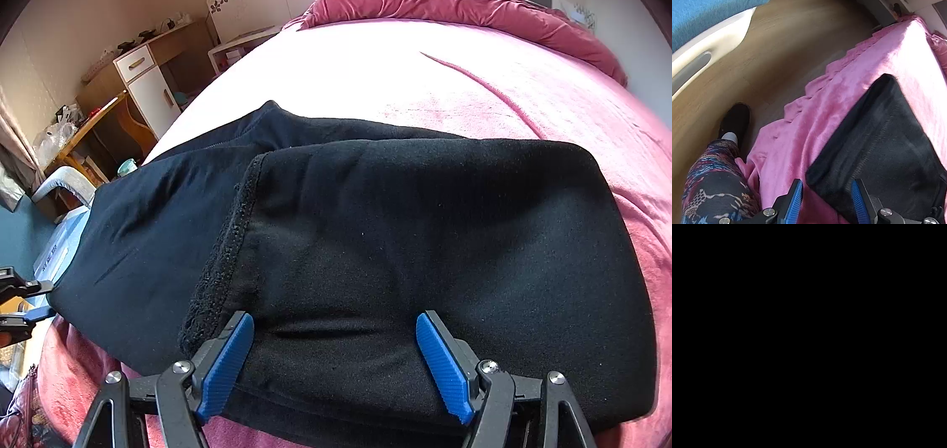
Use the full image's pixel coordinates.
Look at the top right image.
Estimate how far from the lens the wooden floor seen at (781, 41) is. The camera is separated from the wooden floor seen at (781, 41) by 69.1cm.
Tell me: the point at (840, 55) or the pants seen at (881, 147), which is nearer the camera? Comparing the point at (840, 55) with the pants seen at (881, 147), the nearer to the camera is the pants seen at (881, 147).
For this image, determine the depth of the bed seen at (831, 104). From where the picture was taken, the bed seen at (831, 104) is about 19.2cm away.
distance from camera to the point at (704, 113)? The distance from the camera to the point at (704, 113) is 46.8cm.
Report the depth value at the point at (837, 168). Along the camera's viewing axis, the point at (837, 168) is 12.6cm out.
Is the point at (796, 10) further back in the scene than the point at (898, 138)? yep
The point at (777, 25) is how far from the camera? In camera coordinates, the point at (777, 25) has a depth of 70.3cm.
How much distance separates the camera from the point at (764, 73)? The point at (764, 73) sits 61.2cm from the camera.
